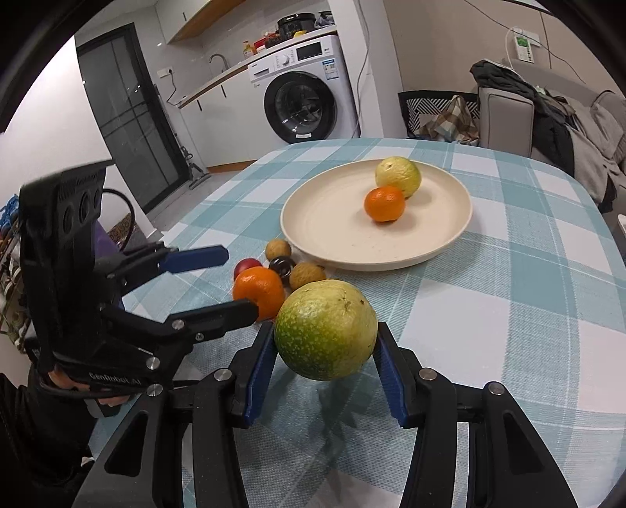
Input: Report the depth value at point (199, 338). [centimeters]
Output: Roughly 11.3 centimeters
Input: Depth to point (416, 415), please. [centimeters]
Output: Roughly 6.1 centimeters
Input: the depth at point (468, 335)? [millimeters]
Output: Roughly 140 millimeters
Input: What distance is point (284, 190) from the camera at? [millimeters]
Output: Roughly 347 millimeters
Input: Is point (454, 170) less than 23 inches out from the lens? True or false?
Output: True
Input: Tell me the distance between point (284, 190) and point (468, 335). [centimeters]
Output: Roughly 30.9 centimeters
